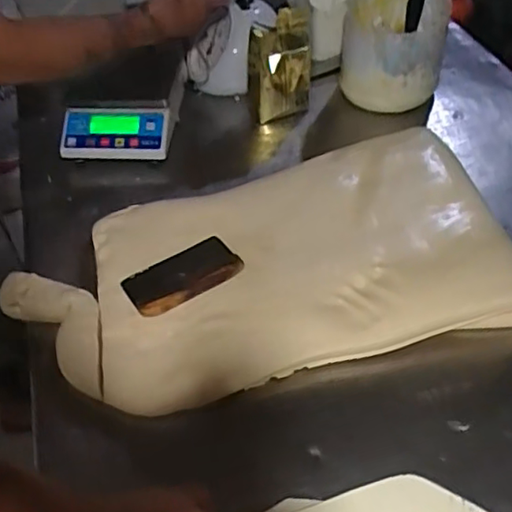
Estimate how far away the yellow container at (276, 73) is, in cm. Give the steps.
Edge pixels: (280, 9), (289, 117)
True size ≈ 17.9 cm
Size in pixels = sqrt((289 - 280)^2 + (117 - 9)^2) = 108 px
Focal length ≈ 590 px
Distance = focal length * true size / size in pixels = 590 * 17.9 / 108 = 97.8 cm
